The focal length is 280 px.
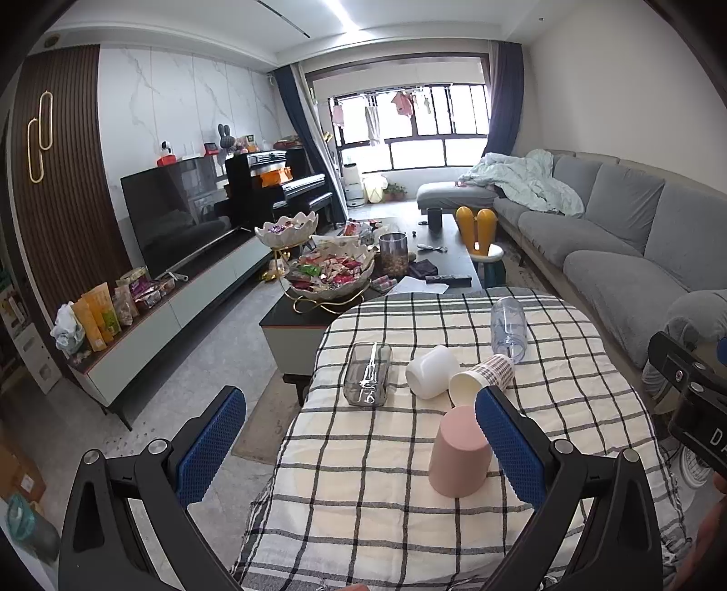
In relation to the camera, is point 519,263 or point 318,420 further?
point 519,263

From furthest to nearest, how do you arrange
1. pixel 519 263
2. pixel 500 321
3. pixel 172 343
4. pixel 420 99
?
pixel 420 99, pixel 519 263, pixel 172 343, pixel 500 321

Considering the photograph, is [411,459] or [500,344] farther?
[500,344]

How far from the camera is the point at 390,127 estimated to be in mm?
3883

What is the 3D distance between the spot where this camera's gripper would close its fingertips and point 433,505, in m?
0.242

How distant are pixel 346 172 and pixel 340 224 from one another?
5.517 feet

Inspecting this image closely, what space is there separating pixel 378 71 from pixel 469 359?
4.297 meters

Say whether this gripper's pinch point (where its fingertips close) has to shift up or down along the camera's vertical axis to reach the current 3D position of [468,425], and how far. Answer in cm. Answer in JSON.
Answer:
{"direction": "down", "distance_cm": 7.6}

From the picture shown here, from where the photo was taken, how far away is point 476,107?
11.035 ft

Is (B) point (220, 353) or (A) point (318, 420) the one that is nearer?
(A) point (318, 420)

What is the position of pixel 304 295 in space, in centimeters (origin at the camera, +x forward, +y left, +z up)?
(79.1, 16.0, 3.9)

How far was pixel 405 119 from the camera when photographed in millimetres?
3745

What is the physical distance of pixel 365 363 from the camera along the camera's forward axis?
417 millimetres

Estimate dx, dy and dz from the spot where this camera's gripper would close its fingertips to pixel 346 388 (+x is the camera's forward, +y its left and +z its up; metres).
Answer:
(0.252, 0.019, -0.076)

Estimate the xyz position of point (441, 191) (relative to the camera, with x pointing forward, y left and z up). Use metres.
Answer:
(2.404, -0.769, 1.114)

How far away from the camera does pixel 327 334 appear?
1.910 ft

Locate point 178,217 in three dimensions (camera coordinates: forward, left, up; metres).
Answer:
(1.573, 1.273, 0.644)

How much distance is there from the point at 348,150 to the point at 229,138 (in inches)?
107.59

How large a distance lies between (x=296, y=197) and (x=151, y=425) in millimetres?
2460

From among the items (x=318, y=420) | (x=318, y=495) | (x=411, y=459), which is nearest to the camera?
(x=318, y=495)

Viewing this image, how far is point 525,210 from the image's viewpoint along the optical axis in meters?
1.604

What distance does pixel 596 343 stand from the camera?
1.320 ft

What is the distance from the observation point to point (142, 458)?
54 millimetres

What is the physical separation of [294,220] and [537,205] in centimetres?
169.3

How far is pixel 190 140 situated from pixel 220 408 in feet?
8.163

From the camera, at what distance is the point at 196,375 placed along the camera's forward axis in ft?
4.182

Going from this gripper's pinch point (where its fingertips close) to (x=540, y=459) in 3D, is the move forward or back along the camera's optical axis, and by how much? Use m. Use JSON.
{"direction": "back", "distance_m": 0.071}
